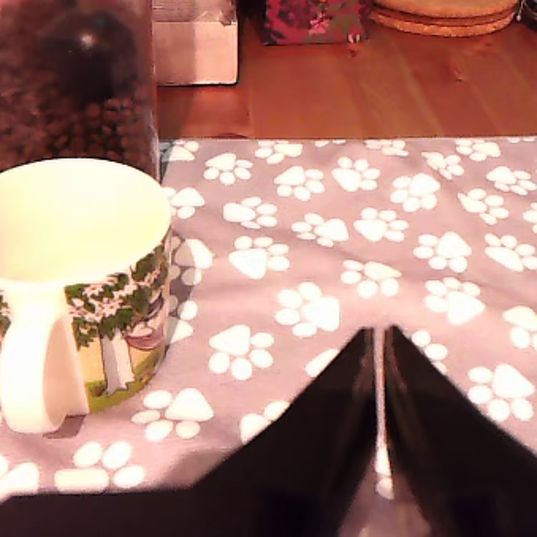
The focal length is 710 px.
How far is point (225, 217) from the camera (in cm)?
41.2
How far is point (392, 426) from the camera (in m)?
0.106
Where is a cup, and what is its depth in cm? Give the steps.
Location: (56, 241)
Edges: (36, 164), (117, 400)
Size in the image = sqrt((117 - 36)^2 + (400 - 164)^2) = 250 px
True size ≈ 10.6 cm
Distance = focal length * true size / size in the image = 710 * 10.6 / 250 = 30.1 cm
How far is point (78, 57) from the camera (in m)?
0.355
